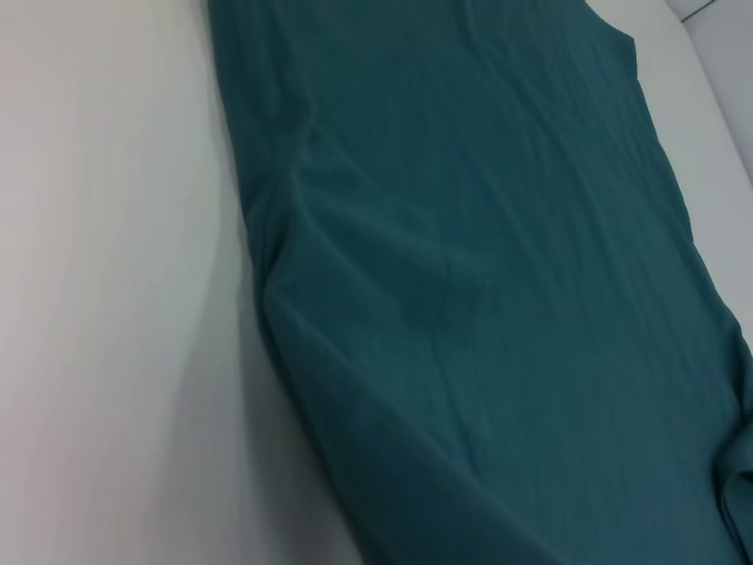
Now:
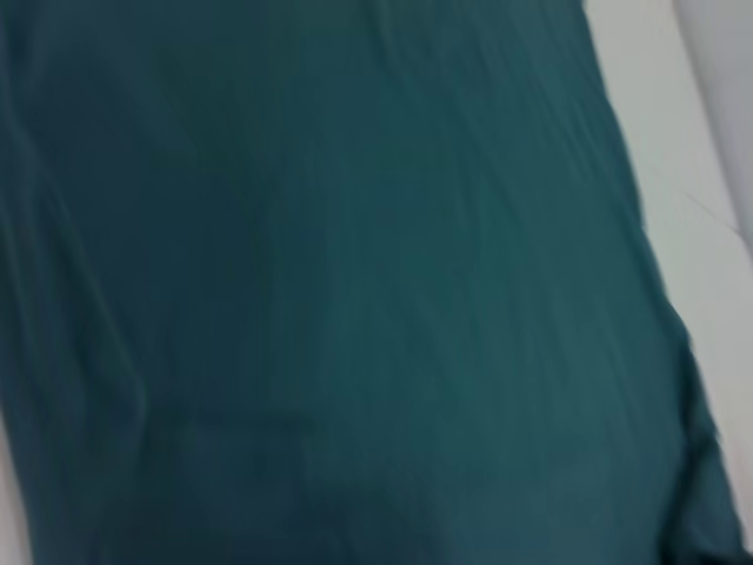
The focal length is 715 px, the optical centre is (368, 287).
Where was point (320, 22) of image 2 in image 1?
[453, 113]
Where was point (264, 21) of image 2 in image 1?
[416, 107]
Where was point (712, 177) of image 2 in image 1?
out of view
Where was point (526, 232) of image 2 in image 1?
[622, 302]
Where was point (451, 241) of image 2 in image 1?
[564, 297]
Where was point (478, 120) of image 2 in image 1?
[574, 204]
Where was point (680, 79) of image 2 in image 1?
[734, 199]
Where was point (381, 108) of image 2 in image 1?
[502, 183]
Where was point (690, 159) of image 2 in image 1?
[751, 268]
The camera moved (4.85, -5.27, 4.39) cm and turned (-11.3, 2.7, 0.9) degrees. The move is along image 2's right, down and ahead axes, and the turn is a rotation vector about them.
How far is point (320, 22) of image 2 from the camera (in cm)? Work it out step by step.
Same point in image 1: (453, 113)
Lens distortion: small
Without the rotation = (453, 113) rotated by (11.3, -2.7, -0.9) degrees = (420, -46)
Parallax in x = 420 - 320 = 100 px
Pixels from centre = 420 - 368 = 52 px
Depth = (focal length × move right - pixels from centre × move ahead) / parallax = (715 × 4.85 - 52 × 4.39) / 100 = (3467.75 - 228.28) / 100 = 3239.47 / 100 = 32.4 cm
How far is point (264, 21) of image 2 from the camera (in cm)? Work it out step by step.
Same point in image 1: (416, 107)
Lens distortion: small
Without the rotation = (416, 107) rotated by (11.3, -2.7, -0.9) degrees = (380, -53)
Parallax in x = 380 - 264 = 116 px
Pixels from centre = 380 - 368 = 12 px
Depth = (focal length × move right - pixels from centre × move ahead) / parallax = (715 × 4.85 - 12 × 4.39) / 116 = (3467.75 - 52.68) / 116 = 3415.07 / 116 = 29.4 cm
